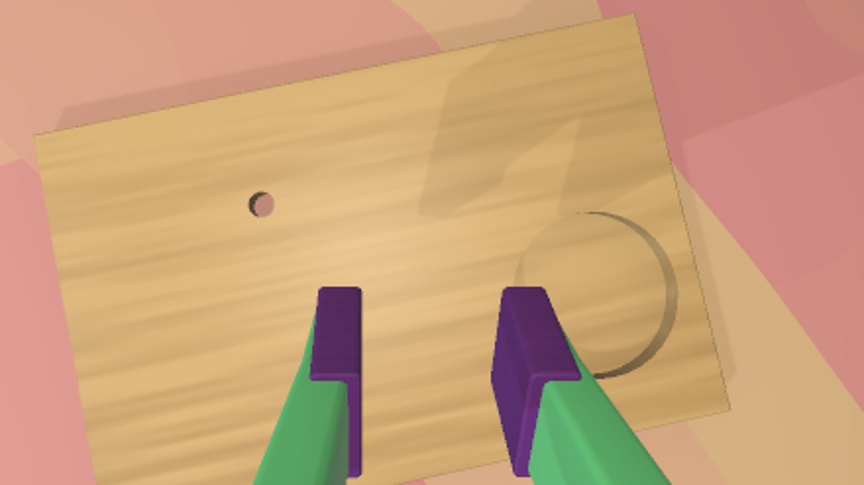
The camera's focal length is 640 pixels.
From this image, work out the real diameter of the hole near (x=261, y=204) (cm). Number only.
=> 0.7
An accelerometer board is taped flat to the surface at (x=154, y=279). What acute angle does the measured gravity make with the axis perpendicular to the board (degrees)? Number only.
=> 0
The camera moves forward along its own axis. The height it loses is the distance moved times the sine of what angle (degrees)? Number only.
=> 84
